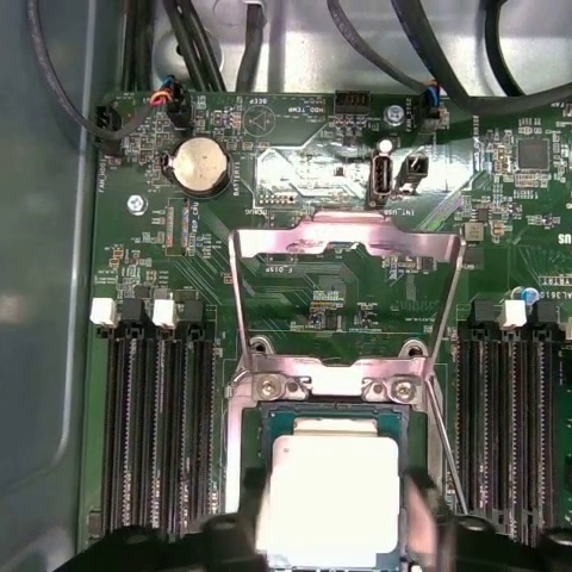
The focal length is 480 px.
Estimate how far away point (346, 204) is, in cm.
17.4
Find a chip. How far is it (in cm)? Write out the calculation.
Position in the image: (532, 149)
Edges: (517, 154), (548, 154)
Apparent size = 548 - 517 = 31 px
True size ≈ 1.1 cm
Depth = focal length × true size / apparent size = 480 × 1.1 / 31 = 17.0 cm
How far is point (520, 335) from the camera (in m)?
0.16
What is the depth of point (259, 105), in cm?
17.7
